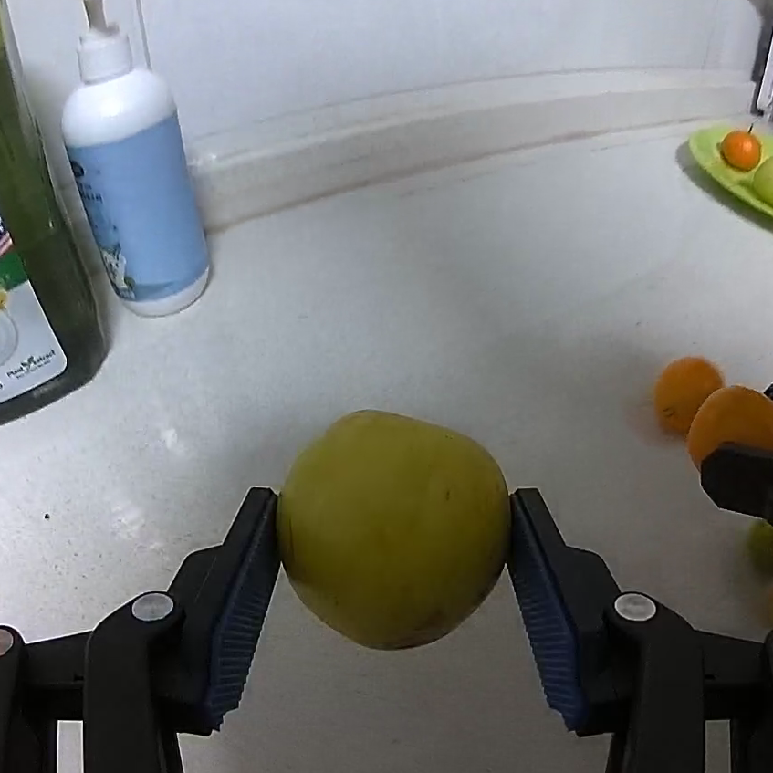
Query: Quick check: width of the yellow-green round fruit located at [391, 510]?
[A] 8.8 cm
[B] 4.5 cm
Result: B
